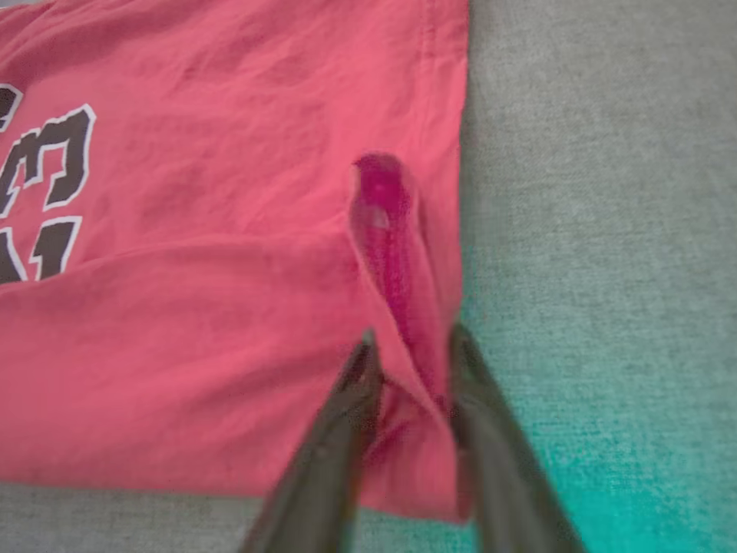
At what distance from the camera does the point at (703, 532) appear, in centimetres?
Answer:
6.8
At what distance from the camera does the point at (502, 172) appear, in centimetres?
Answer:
11.5
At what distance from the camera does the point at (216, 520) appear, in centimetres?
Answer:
10.1
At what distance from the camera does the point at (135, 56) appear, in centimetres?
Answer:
18.3
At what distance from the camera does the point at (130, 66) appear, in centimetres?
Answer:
18.1
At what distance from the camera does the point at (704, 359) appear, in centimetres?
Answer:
7.9
